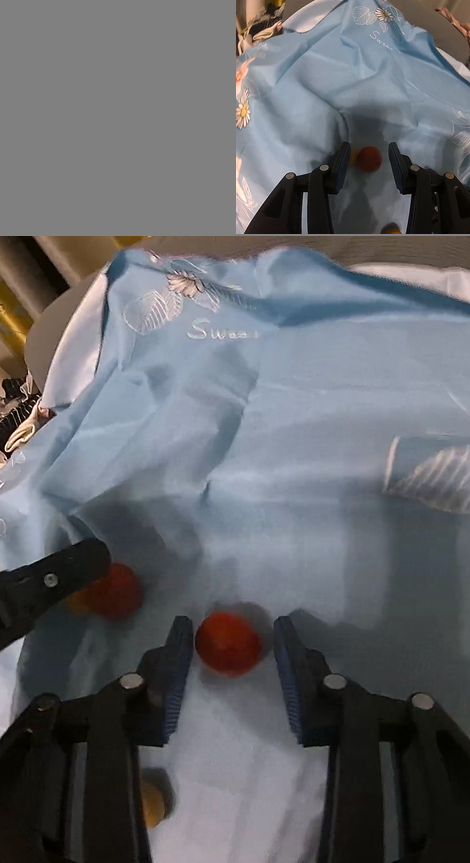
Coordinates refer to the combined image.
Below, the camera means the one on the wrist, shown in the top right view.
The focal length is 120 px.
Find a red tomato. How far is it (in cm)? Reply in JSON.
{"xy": [369, 161], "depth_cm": 12.5}
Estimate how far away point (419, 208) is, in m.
0.043
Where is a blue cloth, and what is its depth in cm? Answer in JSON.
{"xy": [371, 82], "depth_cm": 18.3}
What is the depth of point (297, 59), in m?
0.189
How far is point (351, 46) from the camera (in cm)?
24.0
